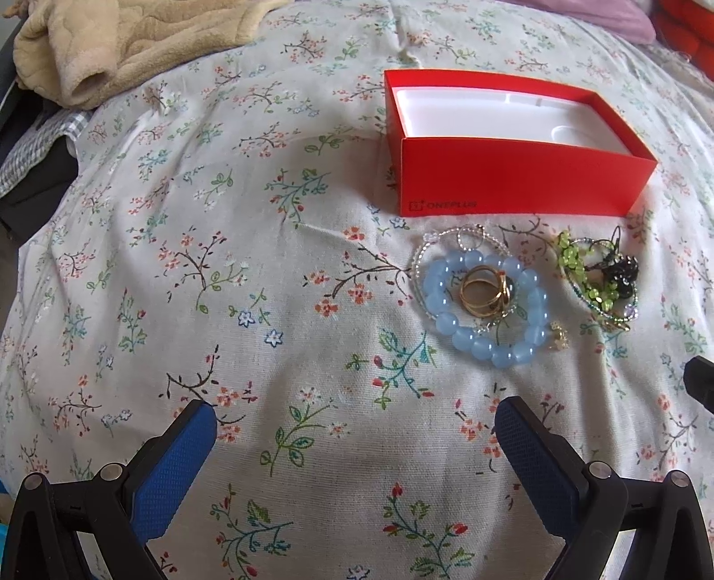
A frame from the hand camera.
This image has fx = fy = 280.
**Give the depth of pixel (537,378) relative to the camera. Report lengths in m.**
Around 0.144 m.

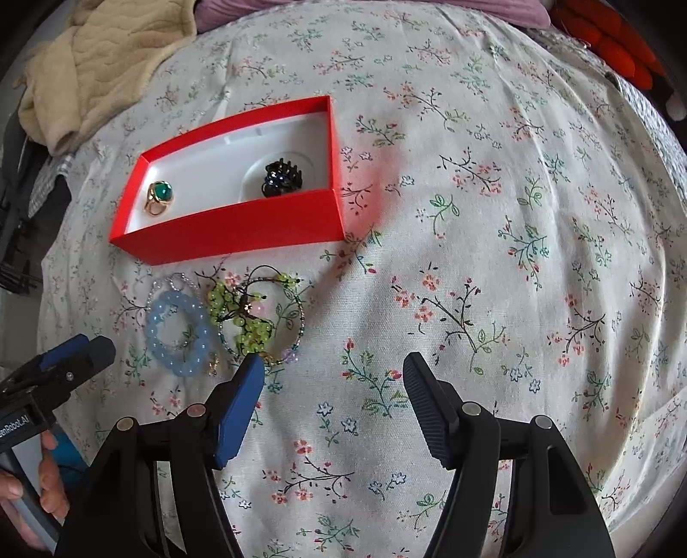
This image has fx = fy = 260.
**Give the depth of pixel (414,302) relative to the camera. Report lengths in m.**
Around 0.158 m.

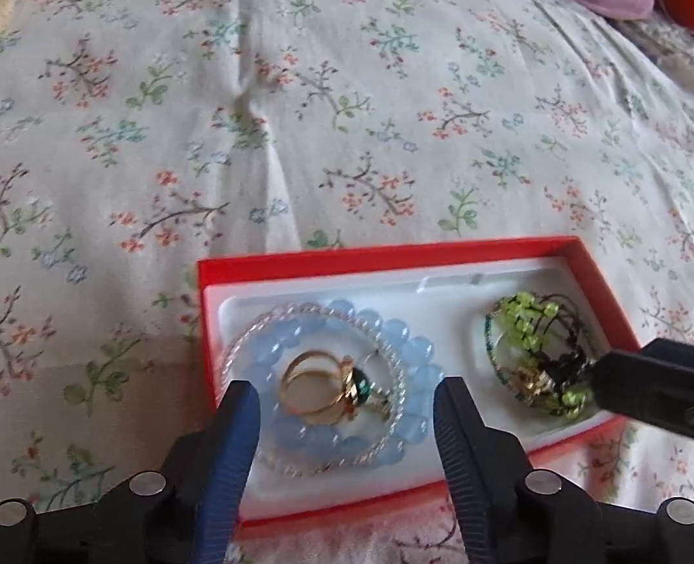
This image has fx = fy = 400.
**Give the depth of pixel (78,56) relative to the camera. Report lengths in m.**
Around 0.269 m.

